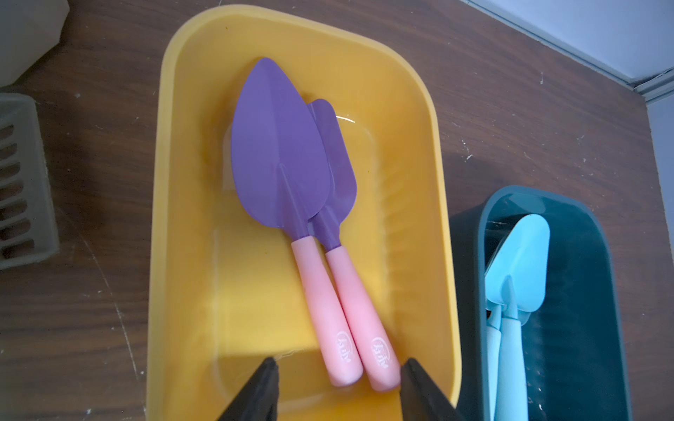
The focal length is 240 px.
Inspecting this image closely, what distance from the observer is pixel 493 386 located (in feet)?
0.63

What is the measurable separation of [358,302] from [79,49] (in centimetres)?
25.2

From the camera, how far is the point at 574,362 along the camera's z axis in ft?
0.76

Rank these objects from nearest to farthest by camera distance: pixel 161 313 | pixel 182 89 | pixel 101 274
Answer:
pixel 161 313
pixel 182 89
pixel 101 274

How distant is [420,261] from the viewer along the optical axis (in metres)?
0.17

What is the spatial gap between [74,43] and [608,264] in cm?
45.8

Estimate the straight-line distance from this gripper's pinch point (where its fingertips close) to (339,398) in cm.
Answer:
10.8

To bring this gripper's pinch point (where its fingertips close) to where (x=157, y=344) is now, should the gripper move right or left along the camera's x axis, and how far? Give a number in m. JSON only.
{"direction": "left", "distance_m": 0.076}

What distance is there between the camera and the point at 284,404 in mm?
167

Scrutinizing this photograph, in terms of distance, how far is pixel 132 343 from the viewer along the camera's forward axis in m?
0.15

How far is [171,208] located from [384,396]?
0.567ft

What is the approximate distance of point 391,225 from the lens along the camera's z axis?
20.1 cm

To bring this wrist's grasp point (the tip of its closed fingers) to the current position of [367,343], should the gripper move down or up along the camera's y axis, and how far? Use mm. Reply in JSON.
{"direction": "down", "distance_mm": 25}

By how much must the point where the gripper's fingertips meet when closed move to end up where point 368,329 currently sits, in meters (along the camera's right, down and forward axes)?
(0.021, 0.018, 0.061)

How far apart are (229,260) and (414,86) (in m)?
0.18

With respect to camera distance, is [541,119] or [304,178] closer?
[304,178]

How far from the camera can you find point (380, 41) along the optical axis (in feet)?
0.86

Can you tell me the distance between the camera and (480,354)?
15.5 cm

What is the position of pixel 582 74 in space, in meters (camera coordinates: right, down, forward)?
(0.421, -0.234, 0.403)

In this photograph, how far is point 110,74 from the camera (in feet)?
0.55

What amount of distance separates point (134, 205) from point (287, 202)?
0.10m

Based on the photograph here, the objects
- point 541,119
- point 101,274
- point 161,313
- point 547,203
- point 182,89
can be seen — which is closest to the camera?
point 161,313

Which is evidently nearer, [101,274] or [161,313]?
[161,313]

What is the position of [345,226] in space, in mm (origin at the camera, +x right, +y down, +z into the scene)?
(8, 6, 204)

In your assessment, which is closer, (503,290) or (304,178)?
(304,178)

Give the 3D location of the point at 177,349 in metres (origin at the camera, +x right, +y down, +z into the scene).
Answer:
(-0.079, 0.060, 0.117)

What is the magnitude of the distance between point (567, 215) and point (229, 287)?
0.31m
